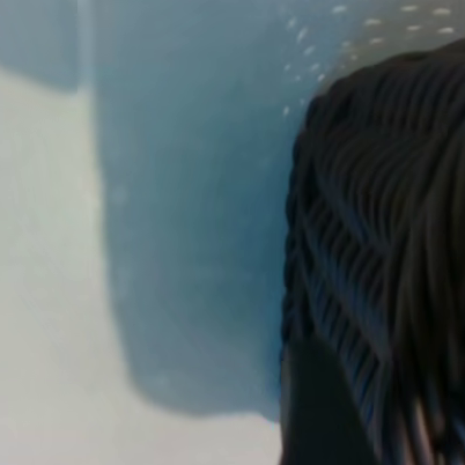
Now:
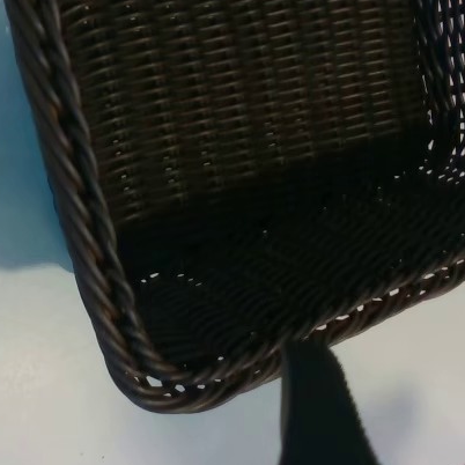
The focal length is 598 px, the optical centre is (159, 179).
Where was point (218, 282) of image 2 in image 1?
out of view
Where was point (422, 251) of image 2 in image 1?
out of view
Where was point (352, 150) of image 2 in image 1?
out of view
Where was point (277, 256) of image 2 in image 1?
out of view
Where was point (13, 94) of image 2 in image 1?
[222, 244]
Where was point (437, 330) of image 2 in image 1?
out of view
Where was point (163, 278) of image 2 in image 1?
out of view
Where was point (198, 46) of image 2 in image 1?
out of view
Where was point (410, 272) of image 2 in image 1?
out of view
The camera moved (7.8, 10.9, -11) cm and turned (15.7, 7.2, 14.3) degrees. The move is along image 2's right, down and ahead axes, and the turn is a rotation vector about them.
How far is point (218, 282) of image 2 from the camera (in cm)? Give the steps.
Same point in image 1: out of view, so can't triangulate
Depth by eye ~ 28.9 cm
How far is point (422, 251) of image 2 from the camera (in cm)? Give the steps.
Same point in image 1: out of view, so can't triangulate
Depth by eye ~ 29.3 cm
